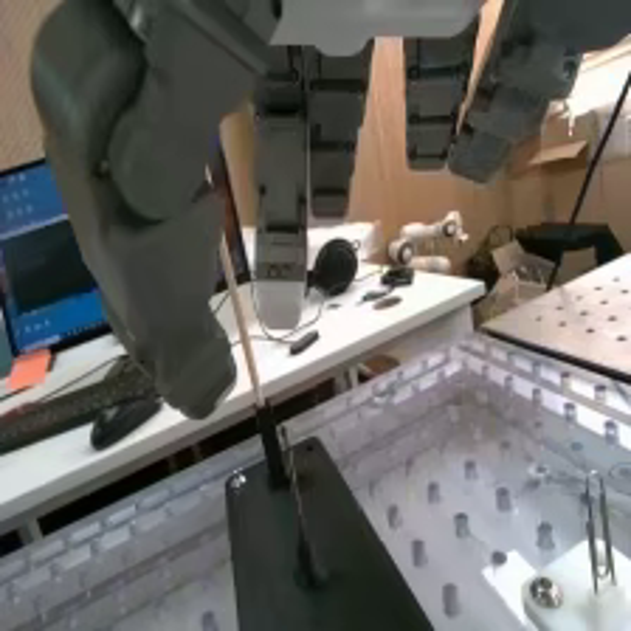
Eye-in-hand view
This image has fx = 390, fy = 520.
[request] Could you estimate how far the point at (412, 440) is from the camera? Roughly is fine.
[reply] About 26 cm
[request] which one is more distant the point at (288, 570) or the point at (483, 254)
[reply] The point at (483, 254)
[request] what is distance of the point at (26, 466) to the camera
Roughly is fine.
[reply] About 59 cm
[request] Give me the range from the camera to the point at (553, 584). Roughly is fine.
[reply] About 14 cm
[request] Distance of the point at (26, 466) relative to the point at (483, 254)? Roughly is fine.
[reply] About 297 cm
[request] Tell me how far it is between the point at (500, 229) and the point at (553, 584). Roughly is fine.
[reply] About 326 cm
